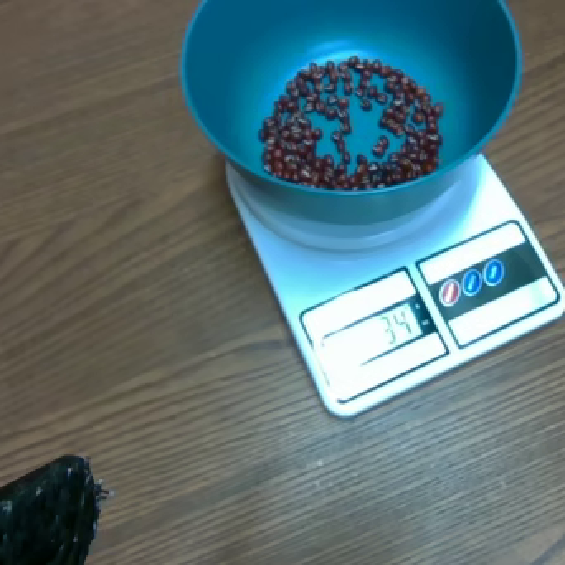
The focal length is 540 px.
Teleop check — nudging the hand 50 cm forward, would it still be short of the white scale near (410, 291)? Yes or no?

no

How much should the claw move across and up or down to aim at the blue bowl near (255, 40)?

5.9 cm to the left, then 7.0 cm up

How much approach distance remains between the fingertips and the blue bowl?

approx. 27.0 cm

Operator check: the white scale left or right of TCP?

right

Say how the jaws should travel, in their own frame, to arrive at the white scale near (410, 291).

3.0 cm to the right, then 5.8 cm down, then 20.3 cm forward

